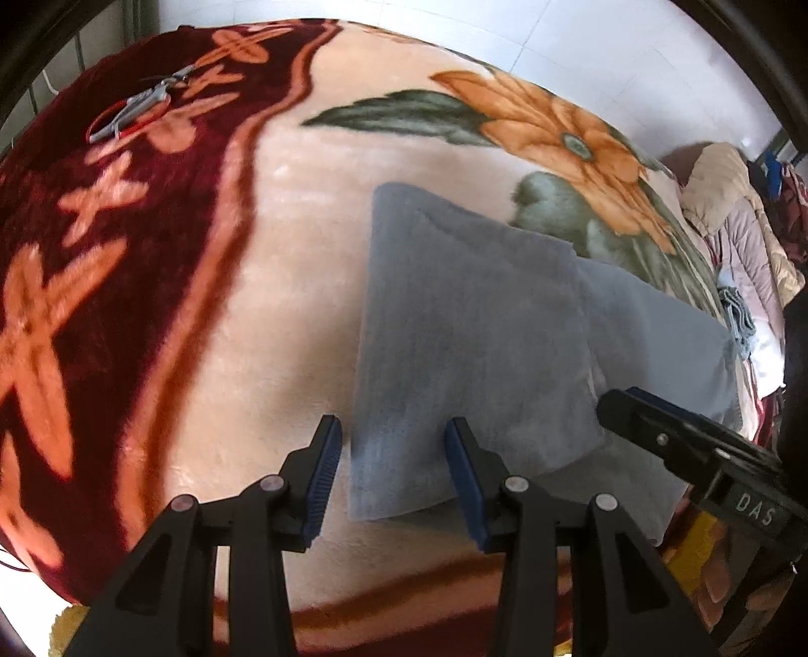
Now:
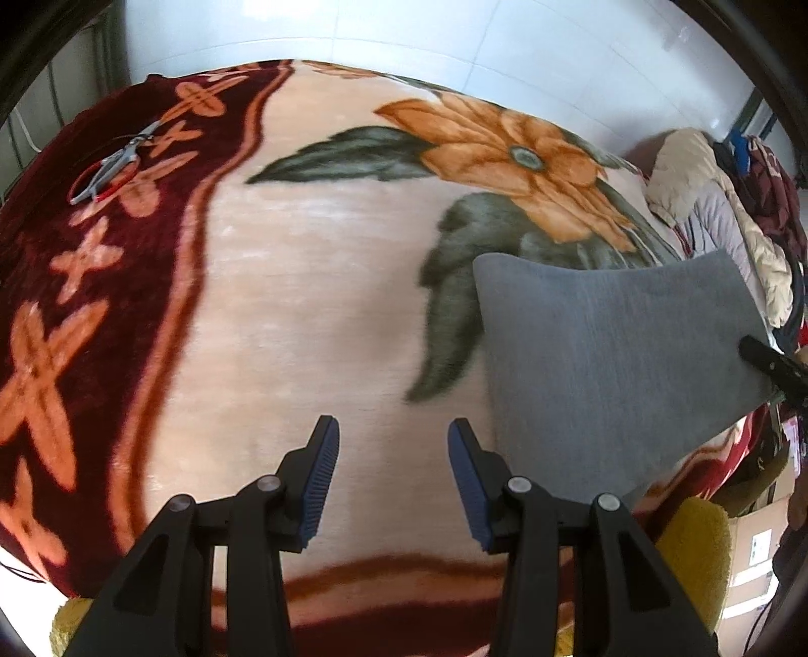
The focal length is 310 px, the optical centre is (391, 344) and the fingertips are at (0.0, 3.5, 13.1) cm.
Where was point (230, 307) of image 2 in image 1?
[288, 254]
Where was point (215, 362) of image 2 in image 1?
[270, 320]
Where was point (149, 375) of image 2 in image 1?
[177, 333]
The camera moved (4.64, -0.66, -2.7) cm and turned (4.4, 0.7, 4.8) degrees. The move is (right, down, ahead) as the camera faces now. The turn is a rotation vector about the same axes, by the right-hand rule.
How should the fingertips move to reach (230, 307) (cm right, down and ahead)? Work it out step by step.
Same point in image 1: (288, 254)
Lens distortion: too large to triangulate
Estimated depth ≈ 18.2 cm
Right of the camera ≈ -10.5 cm
Down from the camera ≈ -2.5 cm
From the fingertips = (right, down, depth) - fingertips = (-10.5, -2.5, 18.2) - (0.0, 3.5, 13.1) = (-10.5, -6.0, 5.1) cm
Between the fingers? no
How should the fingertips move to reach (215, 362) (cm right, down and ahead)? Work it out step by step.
Same point in image 1: (270, 320)
Lens distortion: too large to triangulate
Estimated depth ≈ 16.2 cm
Right of the camera ≈ -10.4 cm
Down from the camera ≈ 1.1 cm
From the fingertips = (right, down, depth) - fingertips = (-10.4, 1.1, 16.2) - (0.0, 3.5, 13.1) = (-10.4, -2.4, 3.1) cm
Between the fingers? no
